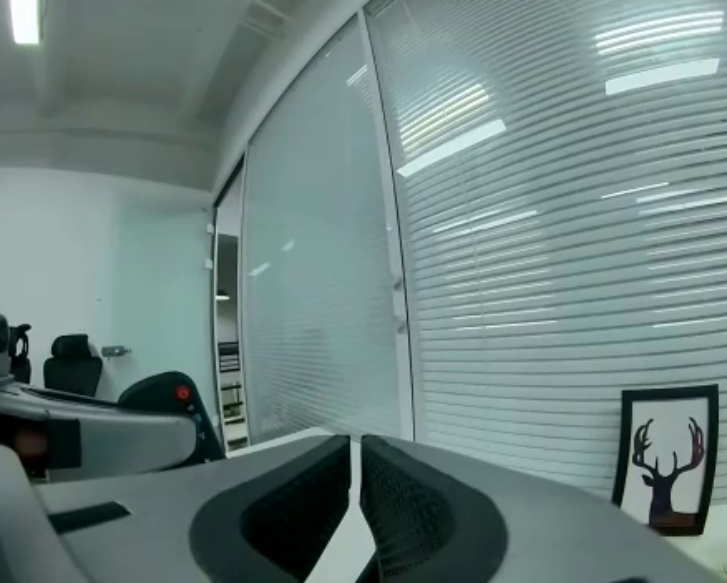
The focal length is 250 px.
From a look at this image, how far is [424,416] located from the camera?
51.1 cm

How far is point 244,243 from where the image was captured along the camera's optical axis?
1358 millimetres

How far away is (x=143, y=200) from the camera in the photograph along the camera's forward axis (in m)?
1.75

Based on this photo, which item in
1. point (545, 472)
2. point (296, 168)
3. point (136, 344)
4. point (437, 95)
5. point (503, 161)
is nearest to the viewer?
point (545, 472)

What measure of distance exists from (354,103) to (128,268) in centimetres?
211.4

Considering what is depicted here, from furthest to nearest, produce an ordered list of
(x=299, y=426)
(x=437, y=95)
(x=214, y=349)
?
(x=214, y=349) > (x=299, y=426) > (x=437, y=95)

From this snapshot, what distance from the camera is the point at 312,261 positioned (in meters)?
0.84

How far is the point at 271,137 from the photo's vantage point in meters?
1.23

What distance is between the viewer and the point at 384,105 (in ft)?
2.15

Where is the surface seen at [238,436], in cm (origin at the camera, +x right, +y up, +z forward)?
(-117.4, -133.3, 195.0)

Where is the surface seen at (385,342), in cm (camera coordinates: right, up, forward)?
(5.5, -12.5, 59.7)

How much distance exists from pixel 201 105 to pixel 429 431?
10.783 feet

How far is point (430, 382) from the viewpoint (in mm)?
511

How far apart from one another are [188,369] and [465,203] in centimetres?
231.3

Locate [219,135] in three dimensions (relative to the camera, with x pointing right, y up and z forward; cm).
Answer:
(-150.6, 170.7, 226.3)

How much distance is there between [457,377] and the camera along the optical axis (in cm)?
47.2

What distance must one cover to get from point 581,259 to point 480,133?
324mm

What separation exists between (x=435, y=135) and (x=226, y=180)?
6.269 ft

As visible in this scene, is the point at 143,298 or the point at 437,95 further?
the point at 143,298

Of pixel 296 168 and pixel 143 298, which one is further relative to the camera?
pixel 143 298

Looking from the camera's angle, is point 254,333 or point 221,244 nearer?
point 254,333

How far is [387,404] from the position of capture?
57.7cm

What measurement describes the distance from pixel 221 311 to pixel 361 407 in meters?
1.92
